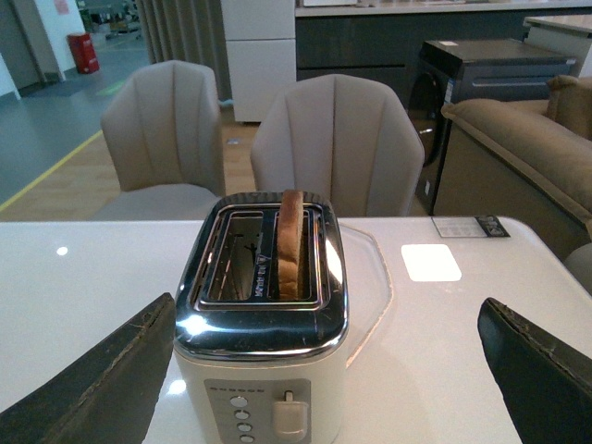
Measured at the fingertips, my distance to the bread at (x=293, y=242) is 23.6 cm.
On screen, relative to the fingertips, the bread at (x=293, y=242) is higher.
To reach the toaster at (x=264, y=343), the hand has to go left.
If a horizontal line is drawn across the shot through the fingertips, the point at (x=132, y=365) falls below it.
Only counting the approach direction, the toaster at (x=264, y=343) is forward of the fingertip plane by 11.9 cm.
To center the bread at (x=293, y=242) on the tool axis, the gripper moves 1.1 cm left and 11.1 cm down.
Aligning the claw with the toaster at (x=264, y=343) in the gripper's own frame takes 3.2 cm left and 14.5 cm down.
